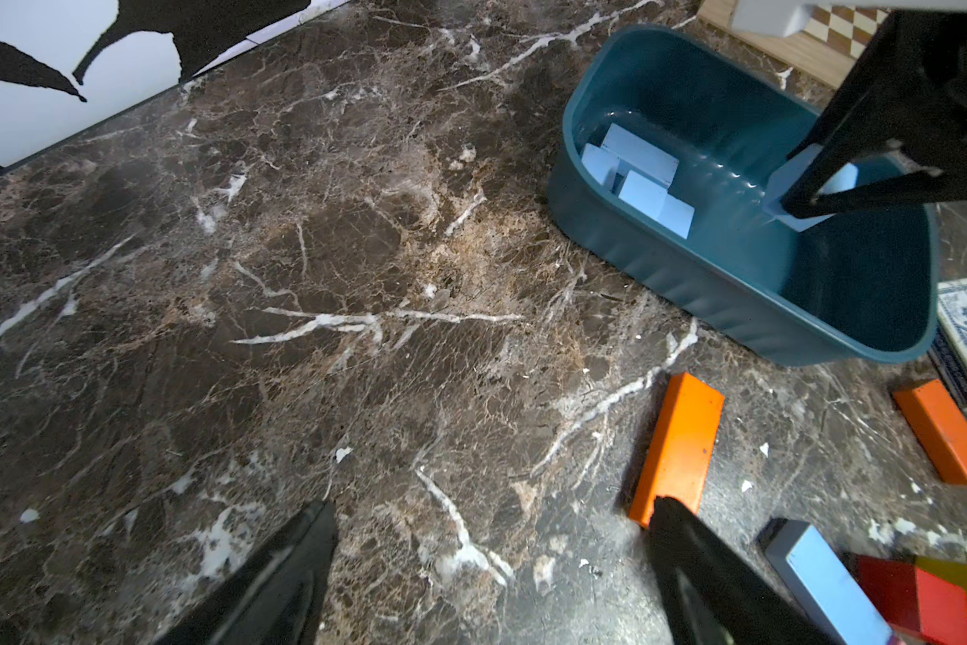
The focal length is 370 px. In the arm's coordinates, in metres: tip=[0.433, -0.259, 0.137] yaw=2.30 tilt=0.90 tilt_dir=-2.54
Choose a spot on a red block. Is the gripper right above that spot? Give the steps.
Red block: at (919, 602)
Going straight down, the gripper lands at: (455, 495)
Gap right in the image ≈ 0.246 m
Gap up in the image ≈ -0.049 m
Image right, in the arm's axes = (cos(yaw), sin(yaw)) = (cos(2.30), sin(2.30)) = (-0.666, 0.746)
Image up, in the arm's axes = (-sin(yaw), cos(yaw)) = (-0.746, -0.666)
Move = gap right × image right + gap up × image up = 0.246 × (-0.666, 0.746) + (-0.049) × (-0.746, -0.666) = (-0.127, 0.216) m
Target = tip + move = (0.433, -0.259) + (-0.127, 0.216) = (0.306, -0.043) m
Length of the move = √((-0.127)² + 0.216²) = 0.251 m
Lined up (within 0.02 m)? 0.251 ≥ 0.02, so no
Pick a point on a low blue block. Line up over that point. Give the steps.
Low blue block: at (834, 602)
Going straight down, the gripper lands at: (455, 495)
Gap right in the image ≈ 0.209 m
Gap up in the image ≈ -0.051 m
Image right, in the arm's axes = (cos(yaw), sin(yaw)) = (cos(2.30), sin(2.30)) = (-0.666, 0.746)
Image up, in the arm's axes = (-sin(yaw), cos(yaw)) = (-0.746, -0.666)
Move = gap right × image right + gap up × image up = 0.209 × (-0.666, 0.746) + (-0.051) × (-0.746, -0.666) = (-0.101, 0.190) m
Target = tip + move = (0.433, -0.259) + (-0.101, 0.190) = (0.332, -0.069) m
Length of the move = √((-0.101)² + 0.190²) = 0.215 m
Lined up before moving (within 0.02 m)? 0.215 ≥ 0.02, so no
